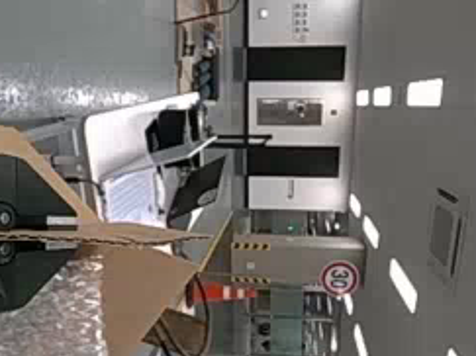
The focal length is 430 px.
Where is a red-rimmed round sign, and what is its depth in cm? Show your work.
Pixel: (339, 272)
Edge pixels: (320, 278), (359, 278)
Apparent span = 359 - 320 = 39 px
True span ≈ 48.2 cm
Distance = focal length * true span / apparent span = 430 * 48.2 / 39 = 531.4 cm
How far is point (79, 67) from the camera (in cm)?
248.4
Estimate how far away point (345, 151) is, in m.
10.14
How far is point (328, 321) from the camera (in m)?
12.08
